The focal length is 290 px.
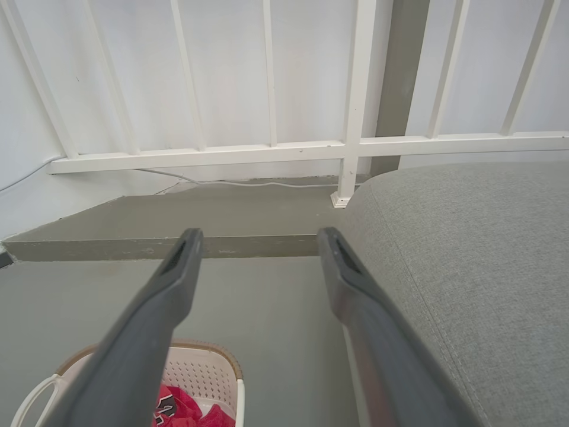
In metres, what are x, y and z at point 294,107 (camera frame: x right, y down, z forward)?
(0.034, -0.344, 0.952)

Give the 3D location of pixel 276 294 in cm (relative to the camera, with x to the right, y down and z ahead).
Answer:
(-1.9, 19.2, 69.0)

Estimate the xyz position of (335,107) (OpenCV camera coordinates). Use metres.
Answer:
(0.162, -0.341, 0.957)

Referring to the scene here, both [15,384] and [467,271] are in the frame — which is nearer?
[467,271]

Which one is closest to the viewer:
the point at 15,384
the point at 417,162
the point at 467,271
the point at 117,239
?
the point at 467,271

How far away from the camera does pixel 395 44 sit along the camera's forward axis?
872mm

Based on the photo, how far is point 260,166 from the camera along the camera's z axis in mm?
1021

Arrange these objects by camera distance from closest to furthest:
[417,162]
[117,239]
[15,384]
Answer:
1. [15,384]
2. [117,239]
3. [417,162]

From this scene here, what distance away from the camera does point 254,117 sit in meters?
0.962

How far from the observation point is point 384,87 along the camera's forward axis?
0.948 m

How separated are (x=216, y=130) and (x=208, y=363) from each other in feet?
2.499

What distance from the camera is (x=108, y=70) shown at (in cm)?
66.1

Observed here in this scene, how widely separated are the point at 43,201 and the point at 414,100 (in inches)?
46.01

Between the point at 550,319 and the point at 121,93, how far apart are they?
2.866 feet

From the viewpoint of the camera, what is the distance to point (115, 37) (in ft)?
2.521

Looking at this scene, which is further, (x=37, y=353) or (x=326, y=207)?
(x=326, y=207)

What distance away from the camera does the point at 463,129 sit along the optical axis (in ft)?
2.792

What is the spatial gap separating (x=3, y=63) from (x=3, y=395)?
755mm

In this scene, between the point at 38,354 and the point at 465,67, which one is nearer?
the point at 38,354

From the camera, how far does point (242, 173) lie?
40.52 inches

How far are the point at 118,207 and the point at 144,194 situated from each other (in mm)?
118

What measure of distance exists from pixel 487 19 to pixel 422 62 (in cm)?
17.5

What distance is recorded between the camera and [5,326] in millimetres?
604
